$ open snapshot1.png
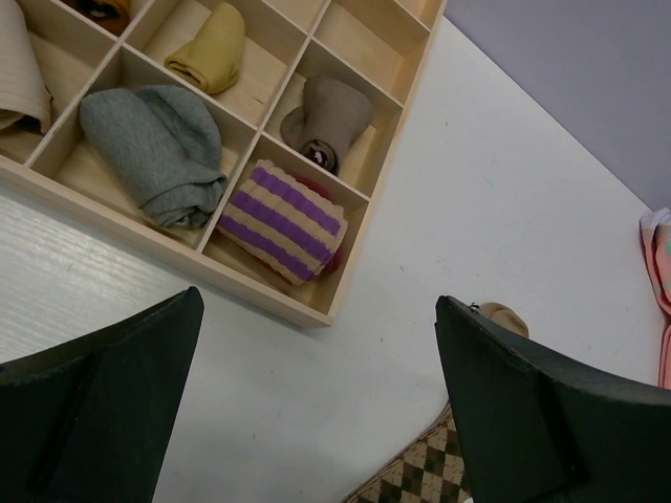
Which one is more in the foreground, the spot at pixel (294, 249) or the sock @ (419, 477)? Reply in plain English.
Between the spot at pixel (294, 249) and the sock @ (419, 477), the one more in the foreground is the spot at pixel (294, 249).
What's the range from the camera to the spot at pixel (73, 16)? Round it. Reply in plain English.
The photo places the spot at pixel (73, 16) at a depth of 0.28 m.
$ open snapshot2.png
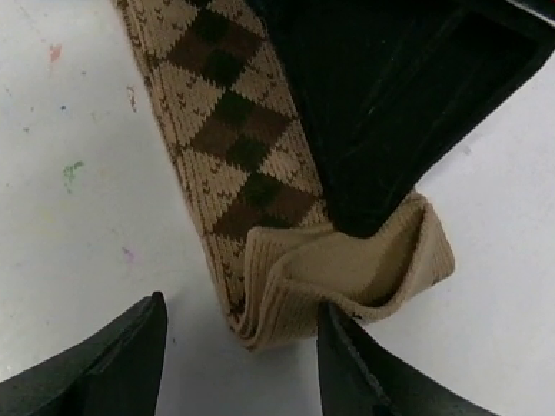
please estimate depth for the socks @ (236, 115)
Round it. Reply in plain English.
The depth of the socks @ (236, 115) is 0.18 m.
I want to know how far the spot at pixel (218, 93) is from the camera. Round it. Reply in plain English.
The camera is separated from the spot at pixel (218, 93) by 0.18 m.
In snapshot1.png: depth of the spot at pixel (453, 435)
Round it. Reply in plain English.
Seen from the camera, the spot at pixel (453, 435) lies at a depth of 0.40 m.
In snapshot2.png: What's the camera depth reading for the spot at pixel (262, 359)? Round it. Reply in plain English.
The depth of the spot at pixel (262, 359) is 0.17 m.
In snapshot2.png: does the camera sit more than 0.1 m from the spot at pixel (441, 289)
yes
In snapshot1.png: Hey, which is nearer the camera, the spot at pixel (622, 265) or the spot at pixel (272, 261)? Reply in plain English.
The spot at pixel (622, 265) and the spot at pixel (272, 261) differ in depth, and the closer of them is the spot at pixel (272, 261).
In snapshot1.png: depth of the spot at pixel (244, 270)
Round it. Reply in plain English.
In camera coordinates, the spot at pixel (244, 270) has a depth of 0.34 m.
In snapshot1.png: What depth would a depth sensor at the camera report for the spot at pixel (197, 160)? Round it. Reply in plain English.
The z-distance from the camera to the spot at pixel (197, 160) is 0.32 m.
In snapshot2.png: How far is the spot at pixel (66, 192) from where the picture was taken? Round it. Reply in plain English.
The estimated depth of the spot at pixel (66, 192) from the camera is 0.17 m.
